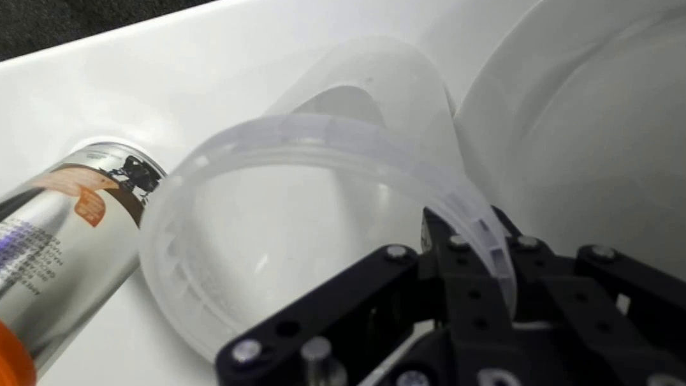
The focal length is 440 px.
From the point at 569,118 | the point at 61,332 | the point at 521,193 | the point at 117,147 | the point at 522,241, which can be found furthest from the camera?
the point at 117,147

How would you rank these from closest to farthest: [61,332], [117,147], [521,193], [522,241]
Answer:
[522,241]
[61,332]
[521,193]
[117,147]

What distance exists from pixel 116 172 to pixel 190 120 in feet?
0.16

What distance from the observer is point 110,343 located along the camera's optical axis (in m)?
0.36

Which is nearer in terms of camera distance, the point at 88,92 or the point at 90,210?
the point at 90,210

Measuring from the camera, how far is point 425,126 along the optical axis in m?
0.23

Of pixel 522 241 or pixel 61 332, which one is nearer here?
pixel 522 241

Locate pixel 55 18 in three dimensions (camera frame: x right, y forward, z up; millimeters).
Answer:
(-772, 1201, 472)

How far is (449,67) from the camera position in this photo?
21.9cm

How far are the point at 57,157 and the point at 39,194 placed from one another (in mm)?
76

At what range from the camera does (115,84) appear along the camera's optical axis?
25.1 centimetres

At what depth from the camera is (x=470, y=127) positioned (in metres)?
0.22

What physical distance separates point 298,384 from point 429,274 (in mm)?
47

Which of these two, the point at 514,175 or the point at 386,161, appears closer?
the point at 386,161

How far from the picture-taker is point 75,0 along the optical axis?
1.17 meters

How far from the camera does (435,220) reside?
0.14 m

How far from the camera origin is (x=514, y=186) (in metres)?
0.24

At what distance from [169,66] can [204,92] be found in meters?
0.02

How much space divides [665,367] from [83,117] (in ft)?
0.96

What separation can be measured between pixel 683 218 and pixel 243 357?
249mm

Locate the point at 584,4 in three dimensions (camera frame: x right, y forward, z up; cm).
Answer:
(11.2, 19.4, 8.7)

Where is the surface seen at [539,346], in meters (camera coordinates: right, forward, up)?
(0.042, 0.092, -0.033)

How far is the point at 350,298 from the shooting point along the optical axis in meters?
0.10
